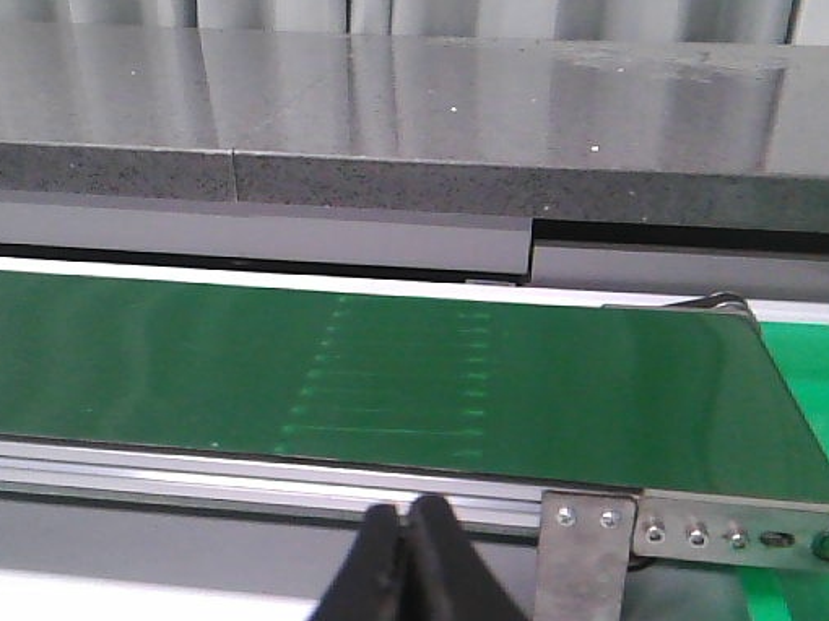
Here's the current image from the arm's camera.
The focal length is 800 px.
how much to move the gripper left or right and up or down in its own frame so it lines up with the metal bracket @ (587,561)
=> Right: 0.068 m and down: 0.115 m.
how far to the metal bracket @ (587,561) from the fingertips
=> Approximately 0.209 m.
